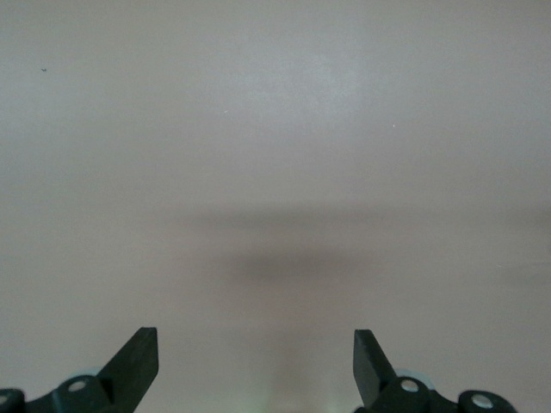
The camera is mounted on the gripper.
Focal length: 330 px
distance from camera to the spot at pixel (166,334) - 25.1 in
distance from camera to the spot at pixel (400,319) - 23.6 in
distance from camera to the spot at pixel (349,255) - 22.9 in
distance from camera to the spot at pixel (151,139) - 22.1 in
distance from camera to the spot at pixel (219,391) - 25.8 in
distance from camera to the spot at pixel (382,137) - 21.1 in
